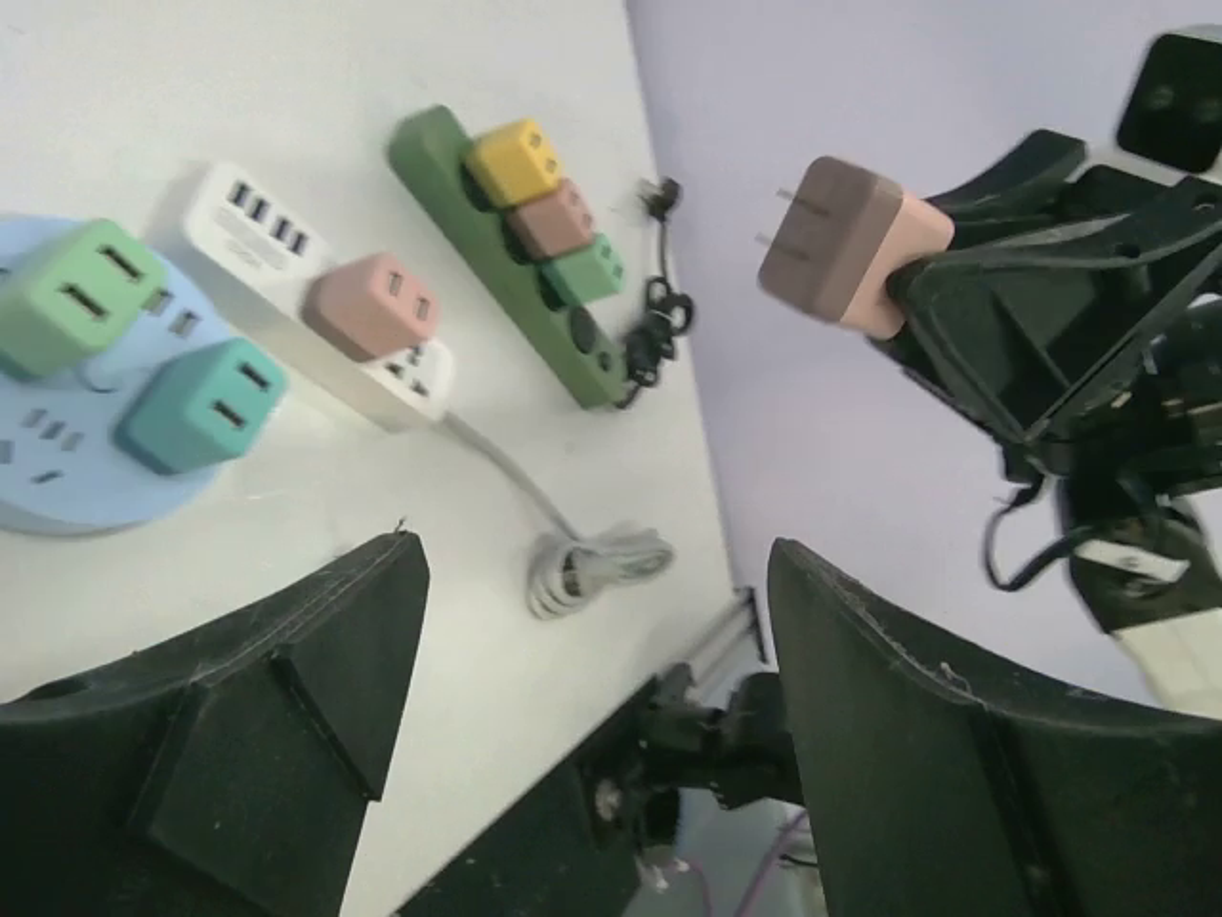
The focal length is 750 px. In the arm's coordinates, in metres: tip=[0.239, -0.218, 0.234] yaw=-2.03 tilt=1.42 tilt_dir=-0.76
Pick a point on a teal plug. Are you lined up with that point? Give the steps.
Teal plug: at (201, 411)
Spot straight below the gripper: (23, 616)
Error right in the image ≈ 0.002 m
Error up in the image ≈ 0.061 m
Image right, in the arm's axes = (cos(yaw), sin(yaw)) = (cos(-2.03), sin(-2.03)) = (-0.443, -0.896)
Image up, in the arm's axes = (-sin(yaw), cos(yaw)) = (0.896, -0.443)
Move = error right * image right + error up * image up = 0.002 * (-0.443, -0.896) + 0.061 * (0.896, -0.443) = (0.054, -0.029) m
Target = tip + move = (0.239, -0.218) + (0.054, -0.029) = (0.293, -0.247) m
Length of the move = sqrt(0.054^2 + (-0.029)^2) = 0.061 m
Lined up (within 0.02 m)? 0.061 >= 0.02, so no
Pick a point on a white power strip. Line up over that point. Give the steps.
White power strip: at (231, 234)
Spot straight below the gripper: (23, 616)
Error right in the image ≈ 0.021 m
Error up in the image ≈ 0.158 m
Image right, in the arm's axes = (cos(yaw), sin(yaw)) = (cos(-2.03), sin(-2.03)) = (-0.443, -0.896)
Image up, in the arm's axes = (-sin(yaw), cos(yaw)) = (0.896, -0.443)
Move = error right * image right + error up * image up = 0.021 * (-0.443, -0.896) + 0.158 * (0.896, -0.443) = (0.132, -0.089) m
Target = tip + move = (0.239, -0.218) + (0.132, -0.089) = (0.371, -0.307) m
Length of the move = sqrt(0.132^2 + (-0.089)^2) = 0.159 m
Lined up before the move (within 0.02 m)? 0.159 >= 0.02, so no
